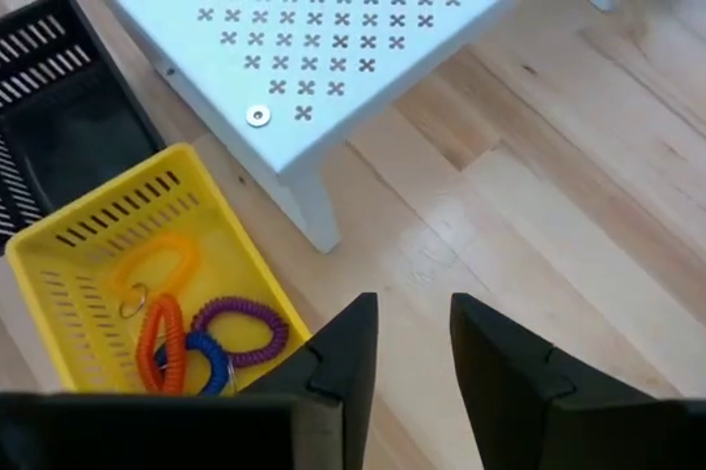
[request] Imagine arms parked at each side of the frame. Which arm, left or right, would need to stretch less to reach the blue coil at <200, 344>?
[reply] left
[request] Should a hand pushing the orange coil at <157, 312> toward the gripper rest on its right side, camera's view?
[reply] no
[request] Is a rightward sweep from the image centre the one that risks meeting the purple coil at <226, 304>?
[reply] no
[request] Does the purple coil at <226, 304> come before or after the image centre in a right-to-left scan?
[reply] after
